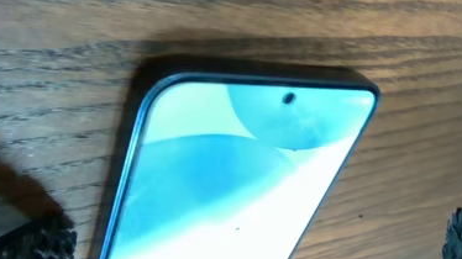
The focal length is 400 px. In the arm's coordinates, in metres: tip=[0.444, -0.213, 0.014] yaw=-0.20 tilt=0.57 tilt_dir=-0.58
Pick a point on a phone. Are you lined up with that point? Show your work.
Phone: at (250, 125)
Where the gripper would land: (222, 183)
Gap right in the image ≈ 0.008 m
Gap up in the image ≈ 0.017 m
Image right, in the arm's axes = (cos(yaw), sin(yaw)) = (cos(-0.20), sin(-0.20)) = (0.980, -0.199)
Image up, in the arm's axes = (-sin(yaw), cos(yaw)) = (0.199, 0.980)
Move = gap right × image right + gap up × image up = 0.008 × (0.980, -0.199) + 0.017 × (0.199, 0.980) = (0.011, 0.015) m
Goal = tip + move = (0.444, -0.213) + (0.011, 0.015) = (0.455, -0.198) m
Distance to move = √(0.011² + 0.015²) = 0.019 m
Lined up (within 0.02 m)? 0.019 < 0.02, so yes
